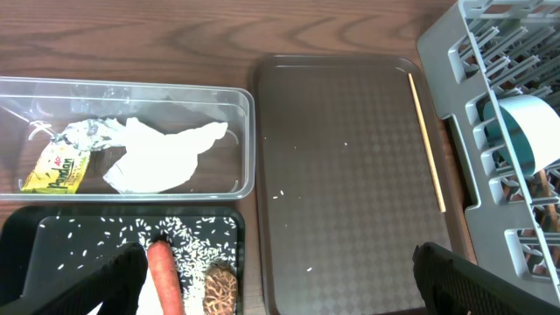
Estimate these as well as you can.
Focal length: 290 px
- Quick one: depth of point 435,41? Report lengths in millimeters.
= 477
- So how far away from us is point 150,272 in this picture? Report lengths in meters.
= 0.338
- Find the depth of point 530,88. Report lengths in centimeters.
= 51.8
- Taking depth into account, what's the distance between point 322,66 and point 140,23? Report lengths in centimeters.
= 30.4
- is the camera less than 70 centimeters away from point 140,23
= yes
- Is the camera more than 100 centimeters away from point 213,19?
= no
